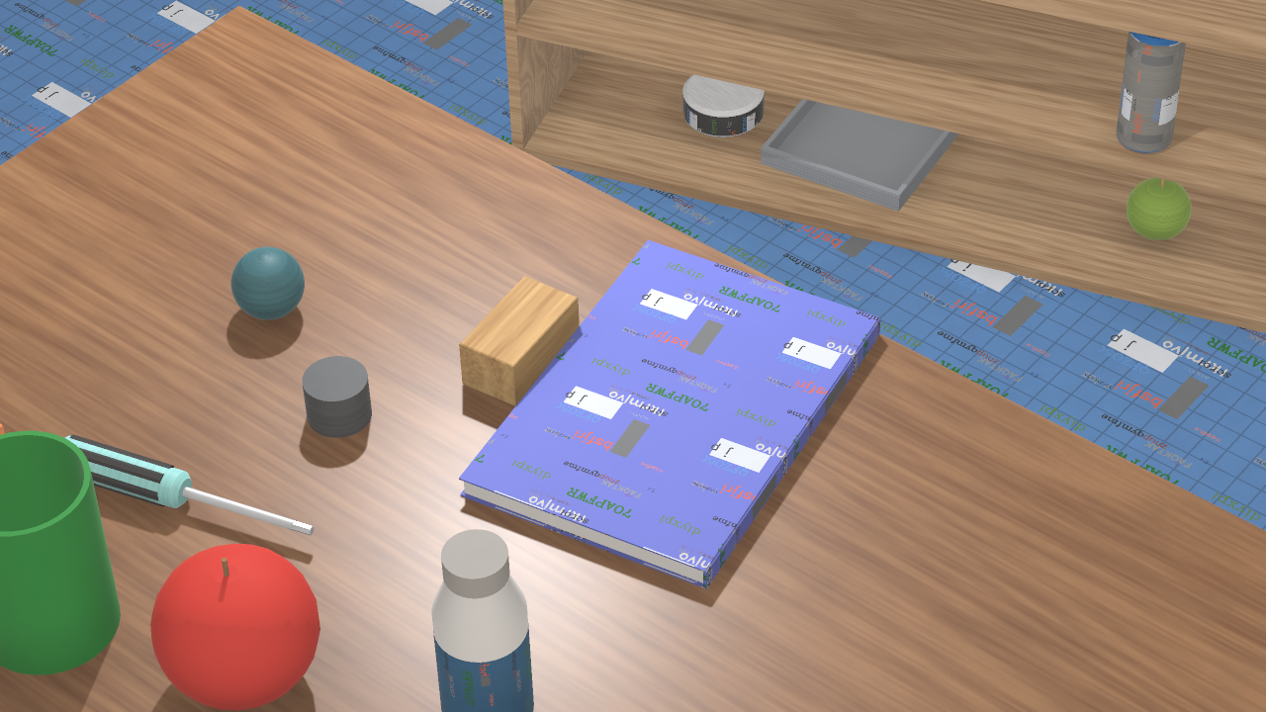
| camera range to the block located at (518, 340) | 1.50 m |
| the screwdriver located at (160, 483) distance from lens | 1.44 m |
| the screwdriver located at (160, 483) ↔ the spot at (369, 116) distance | 0.33 m |
| the spot at (15, 41)/the spot at (695, 456) closer to camera | The spot at (695, 456) |
| the ball located at (267, 283) camera distance | 1.53 m |
